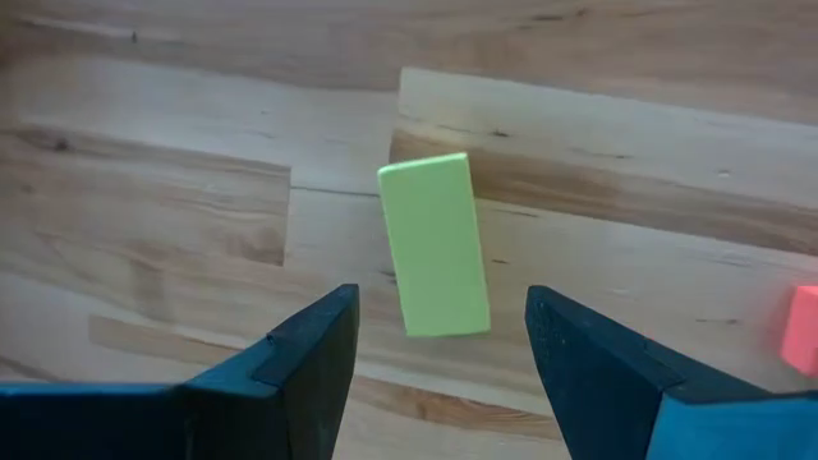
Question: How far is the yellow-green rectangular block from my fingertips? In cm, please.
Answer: 3.5

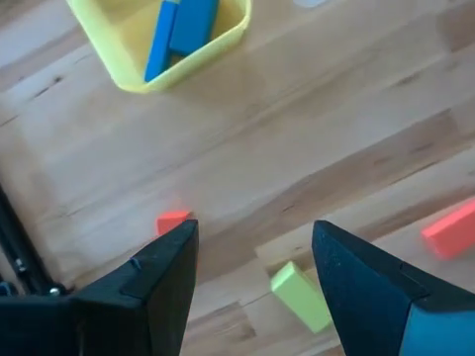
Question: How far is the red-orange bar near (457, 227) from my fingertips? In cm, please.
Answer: 27.7

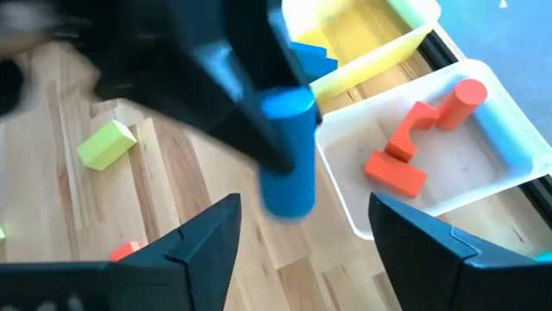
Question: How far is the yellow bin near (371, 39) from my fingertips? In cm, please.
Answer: 34.1

